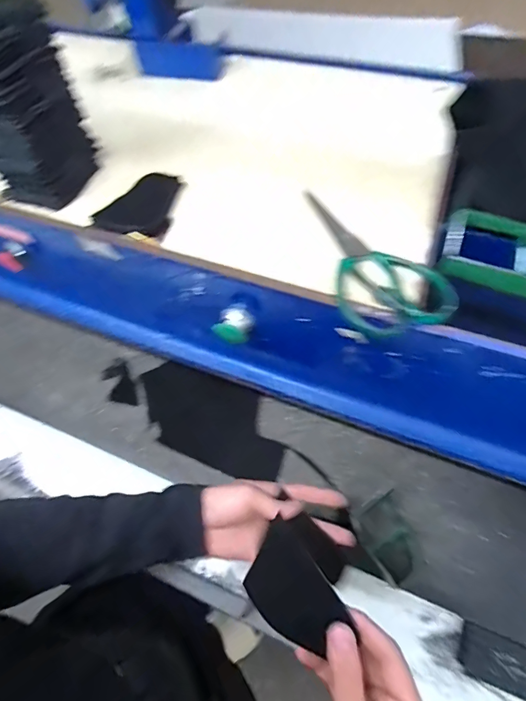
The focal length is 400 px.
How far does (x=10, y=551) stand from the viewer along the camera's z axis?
1.227 ft

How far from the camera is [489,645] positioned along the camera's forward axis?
21.80 inches

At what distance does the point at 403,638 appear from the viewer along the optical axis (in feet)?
1.823

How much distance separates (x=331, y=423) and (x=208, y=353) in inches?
9.30

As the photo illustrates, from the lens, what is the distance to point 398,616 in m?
0.562

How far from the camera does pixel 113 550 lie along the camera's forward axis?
0.407 m

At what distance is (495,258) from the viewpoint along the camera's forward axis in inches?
15.56

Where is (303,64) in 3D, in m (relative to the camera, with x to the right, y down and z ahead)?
(0.061, -0.434, 0.584)

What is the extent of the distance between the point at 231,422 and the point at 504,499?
0.401 meters

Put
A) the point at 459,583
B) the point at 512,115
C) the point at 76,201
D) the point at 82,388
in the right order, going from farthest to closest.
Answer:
the point at 82,388
the point at 459,583
the point at 76,201
the point at 512,115

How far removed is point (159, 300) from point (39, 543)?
0.284 m

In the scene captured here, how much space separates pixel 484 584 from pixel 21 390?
75.8cm

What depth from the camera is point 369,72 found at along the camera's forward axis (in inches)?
22.91

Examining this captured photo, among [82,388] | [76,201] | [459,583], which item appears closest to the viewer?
[76,201]

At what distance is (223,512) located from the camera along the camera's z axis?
0.424 metres

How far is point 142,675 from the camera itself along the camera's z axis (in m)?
0.414

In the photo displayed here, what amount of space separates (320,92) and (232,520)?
605 mm

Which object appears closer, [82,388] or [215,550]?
[215,550]

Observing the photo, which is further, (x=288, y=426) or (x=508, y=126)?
(x=288, y=426)

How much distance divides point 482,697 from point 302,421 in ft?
1.259

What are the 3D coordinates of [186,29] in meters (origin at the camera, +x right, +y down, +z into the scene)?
(-0.121, -0.508, 0.591)

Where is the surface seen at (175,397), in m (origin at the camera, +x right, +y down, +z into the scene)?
(-0.148, 0.078, 0.674)

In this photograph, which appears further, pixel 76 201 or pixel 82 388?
pixel 82 388
